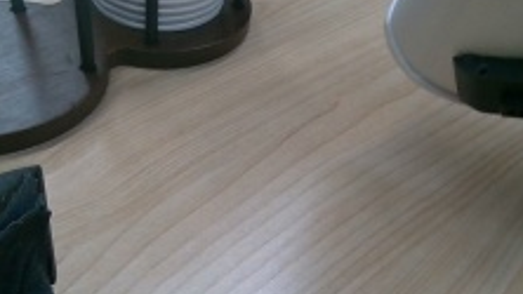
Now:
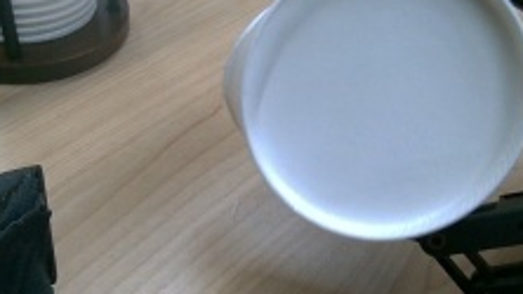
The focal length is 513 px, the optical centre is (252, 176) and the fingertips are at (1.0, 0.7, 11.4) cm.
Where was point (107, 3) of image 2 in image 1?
[232, 0]
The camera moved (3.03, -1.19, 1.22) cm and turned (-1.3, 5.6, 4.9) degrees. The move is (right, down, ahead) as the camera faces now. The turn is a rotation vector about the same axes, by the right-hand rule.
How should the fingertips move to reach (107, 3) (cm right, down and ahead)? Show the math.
Same point in image 1: (232, 0)
Lens distortion: small
Without the rotation = (232, 0) rotated by (1.3, -5.6, -4.9) degrees = (165, -10)
Shift in x = 165 - 107 = 58 px
Pixels from centre = 165 - 252 = -87 px
Depth = (focal length · move right - pixels from centre · move ahead) / shift = (513 · 3.03 - (-87) · 1.22) / 58 = (1554.39 - (-106.14)) / 58 = 1660.53 / 58 = 28.6 cm
Right of the camera = (x - centre x) · depth / focal length = (107 - 252) · 28.6 / 513 = -8.1 cm
Down from the camera = (y - centre y) · depth / focal length = (3 - 176) · 28.6 / 513 = -9.6 cm
Offset = (right, down, depth) - fingertips = (-8.1, -9.6, 28.6) - (1.0, 0.7, 11.4) = (-9.1, -10.3, 17.2) cm
Would the fingertips close on that exact spot? no
